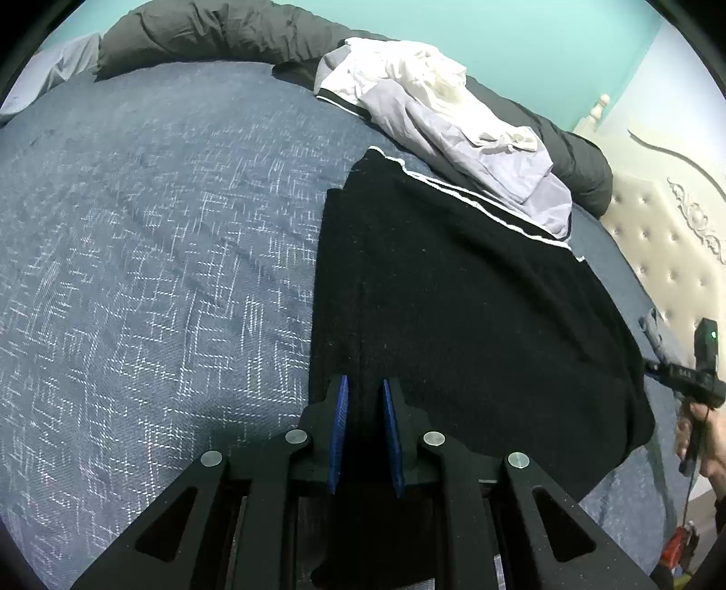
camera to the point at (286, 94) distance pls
0.343 meters
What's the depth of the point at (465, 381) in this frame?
0.152 meters
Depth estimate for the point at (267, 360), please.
0.129 meters
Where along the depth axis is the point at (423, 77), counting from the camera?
0.353 meters
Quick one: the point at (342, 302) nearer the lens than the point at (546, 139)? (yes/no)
Yes
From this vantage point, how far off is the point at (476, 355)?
0.166 meters
